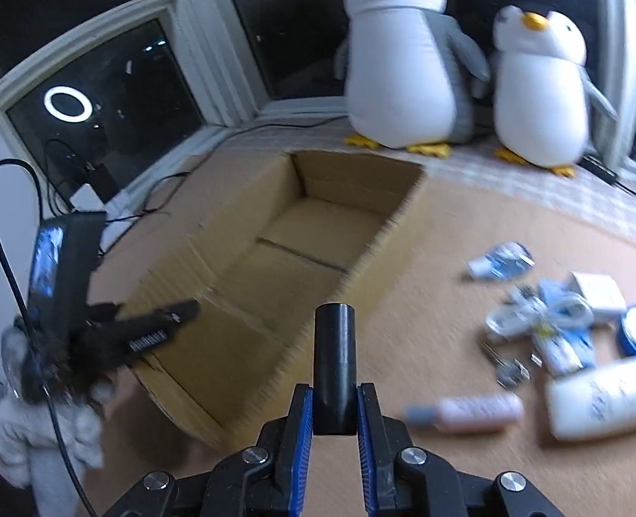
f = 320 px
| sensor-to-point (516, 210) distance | 287 millimeters |
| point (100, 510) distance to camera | 172 millimeters |
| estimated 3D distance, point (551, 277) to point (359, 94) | 323 millimeters |
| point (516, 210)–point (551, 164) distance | 108 millimeters |
